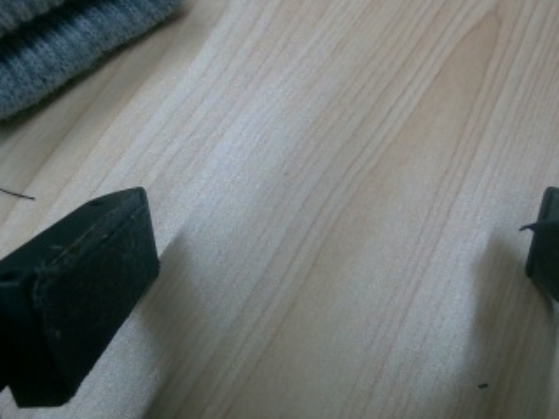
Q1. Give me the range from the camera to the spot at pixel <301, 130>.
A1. 11.0cm.

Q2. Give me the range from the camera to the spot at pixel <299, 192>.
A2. 10.3cm.

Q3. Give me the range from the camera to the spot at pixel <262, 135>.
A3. 11.1cm.

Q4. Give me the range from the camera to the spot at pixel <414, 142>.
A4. 10.6cm.

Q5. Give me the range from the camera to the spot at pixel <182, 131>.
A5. 11.3cm.

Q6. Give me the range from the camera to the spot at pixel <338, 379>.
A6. 8.4cm.

